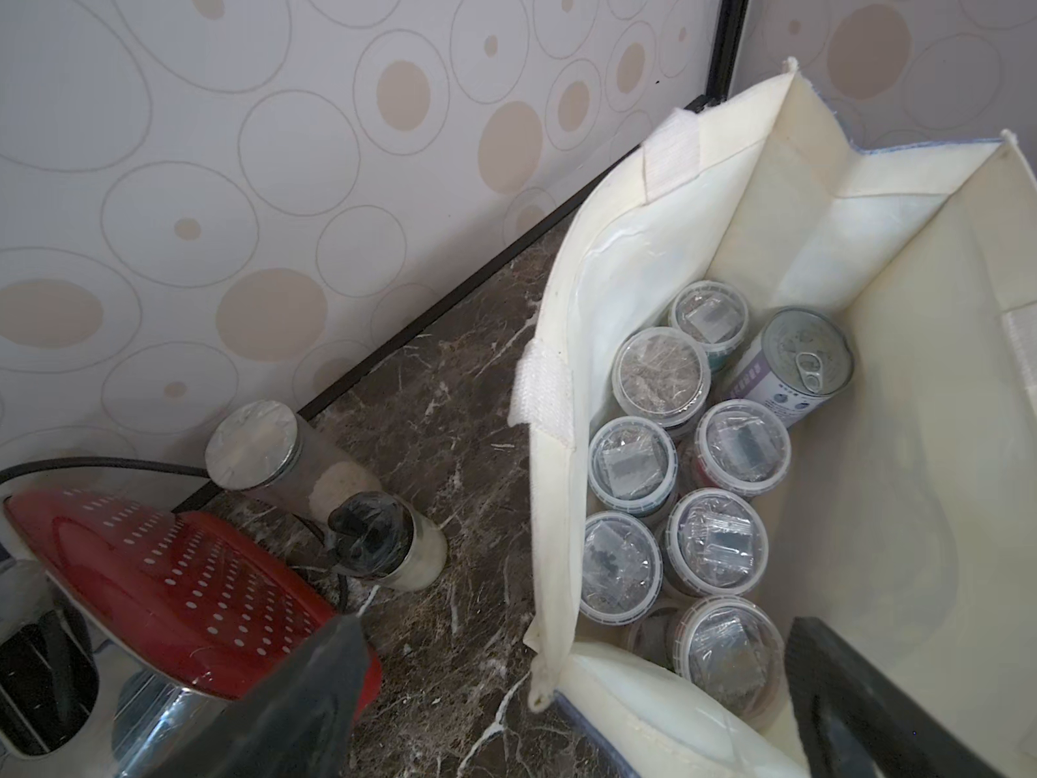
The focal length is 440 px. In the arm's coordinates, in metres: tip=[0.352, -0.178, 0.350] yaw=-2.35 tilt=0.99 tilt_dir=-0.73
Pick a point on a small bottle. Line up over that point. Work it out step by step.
Small bottle: at (387, 544)
Spot straight below the gripper: (609, 652)
Offset right in the picture ~ -0.165 m
Offset up in the picture ~ 0.069 m
Picture right, in the arm's axes = (cos(yaw), sin(yaw)) = (cos(-2.35), sin(-2.35)) = (-0.703, -0.711)
Picture up, in the arm's axes = (-sin(yaw), cos(yaw)) = (0.711, -0.703)
Move = offset right * picture right + offset up * picture up = -0.165 * (-0.703, -0.711) + 0.069 * (0.711, -0.703) = (0.165, 0.069) m
New position = tip + move = (0.352, -0.178) + (0.165, 0.069) = (0.517, -0.109) m
Distance to move = sqrt(0.165**2 + 0.069**2) = 0.179 m
Lined up to begin with (within 0.02 m)? 0.179 >= 0.02, so no
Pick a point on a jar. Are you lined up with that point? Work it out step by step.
Jar: at (274, 460)
Spot straight below the gripper: (609, 652)
Offset right in the picture ~ -0.242 m
Offset up in the picture ~ 0.118 m
Picture right, in the arm's axes = (cos(yaw), sin(yaw)) = (cos(-2.35), sin(-2.35)) = (-0.703, -0.711)
Picture up, in the arm's axes = (-sin(yaw), cos(yaw)) = (0.711, -0.703)
Move = offset right * picture right + offset up * picture up = -0.242 * (-0.703, -0.711) + 0.118 * (0.711, -0.703) = (0.254, 0.089) m
New position = tip + move = (0.352, -0.178) + (0.254, 0.089) = (0.606, -0.089) m
Distance to move = sqrt(0.254**2 + 0.089**2) = 0.269 m
Lined up (within 0.02 m)? 0.269 >= 0.02, so no
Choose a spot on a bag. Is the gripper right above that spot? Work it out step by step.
Bag: at (965, 514)
Spot straight below the gripper: (609, 652)
Offset right in the picture ~ 0.205 m
Offset up in the picture ~ 0.060 m
Picture right, in the arm's axes = (cos(yaw), sin(yaw)) = (cos(-2.35), sin(-2.35)) = (-0.703, -0.711)
Picture up, in the arm's axes = (-sin(yaw), cos(yaw)) = (0.711, -0.703)
Move = offset right * picture right + offset up * picture up = 0.205 * (-0.703, -0.711) + 0.060 * (0.711, -0.703) = (-0.101, -0.188) m
New position = tip + move = (0.352, -0.178) + (-0.101, -0.188) = (0.251, -0.366) m
Distance to move = sqrt((-0.101)**2 + (-0.188)**2) = 0.213 m
Lined up (within 0.02 m)? 0.213 >= 0.02, so no
